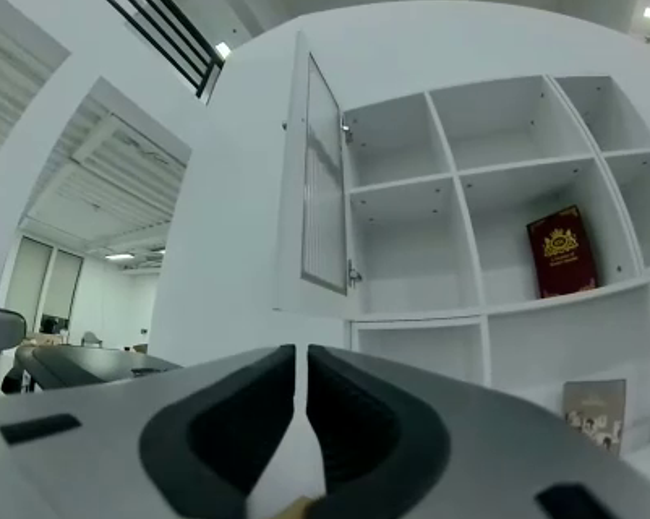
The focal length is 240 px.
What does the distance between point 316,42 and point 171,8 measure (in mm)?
1559

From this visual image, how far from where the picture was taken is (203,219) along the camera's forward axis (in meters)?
1.219

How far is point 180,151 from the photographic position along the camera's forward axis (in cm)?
149.5

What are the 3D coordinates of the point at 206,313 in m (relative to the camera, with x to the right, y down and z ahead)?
(-0.528, 0.258, 1.031)

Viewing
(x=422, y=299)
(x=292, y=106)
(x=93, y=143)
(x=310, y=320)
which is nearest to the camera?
(x=292, y=106)

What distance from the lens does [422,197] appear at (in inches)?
25.51

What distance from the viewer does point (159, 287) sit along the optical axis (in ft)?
3.954

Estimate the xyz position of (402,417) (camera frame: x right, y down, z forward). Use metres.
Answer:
(0.022, 0.044, 0.062)

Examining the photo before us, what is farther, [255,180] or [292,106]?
[255,180]

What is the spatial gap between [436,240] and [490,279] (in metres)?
0.202

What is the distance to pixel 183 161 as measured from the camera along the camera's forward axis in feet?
5.267

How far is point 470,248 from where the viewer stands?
0.500 metres

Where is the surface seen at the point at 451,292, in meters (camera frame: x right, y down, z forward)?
(0.380, 0.106, 0.712)

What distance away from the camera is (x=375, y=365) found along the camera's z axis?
0.301ft

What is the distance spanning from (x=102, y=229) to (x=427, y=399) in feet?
17.345

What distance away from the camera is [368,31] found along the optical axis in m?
1.212

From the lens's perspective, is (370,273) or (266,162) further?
(266,162)

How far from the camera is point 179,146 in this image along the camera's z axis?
4.752 feet

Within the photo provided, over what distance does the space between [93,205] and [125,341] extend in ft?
15.204

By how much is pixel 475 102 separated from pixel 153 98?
1782 millimetres

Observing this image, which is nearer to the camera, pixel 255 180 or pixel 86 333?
pixel 255 180

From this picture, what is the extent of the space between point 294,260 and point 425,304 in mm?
549

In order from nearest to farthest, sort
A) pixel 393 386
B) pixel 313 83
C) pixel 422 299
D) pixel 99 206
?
pixel 393 386, pixel 313 83, pixel 422 299, pixel 99 206
